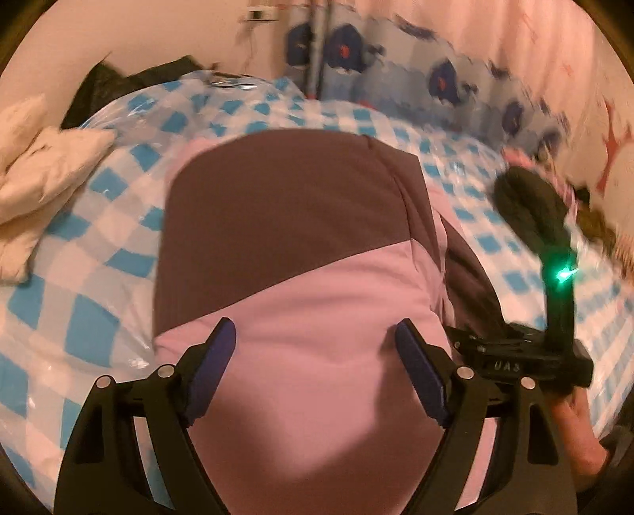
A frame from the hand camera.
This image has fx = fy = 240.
range to point (x=186, y=130) - 422 millimeters
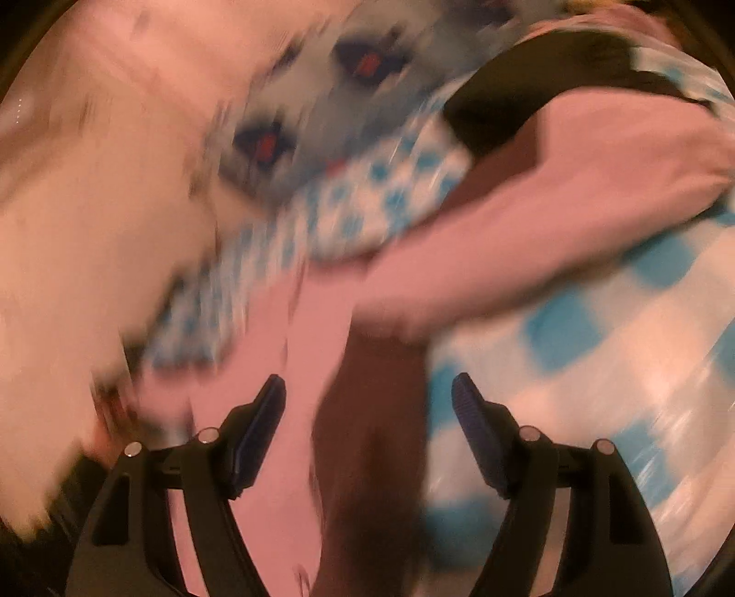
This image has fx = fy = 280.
range to point (x=192, y=454) - 64 millimeters
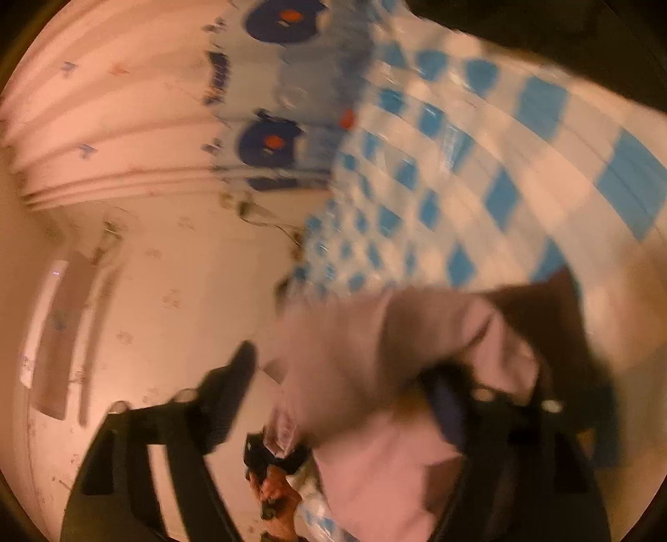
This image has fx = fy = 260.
range to point (x=204, y=212) - 1134 millimeters
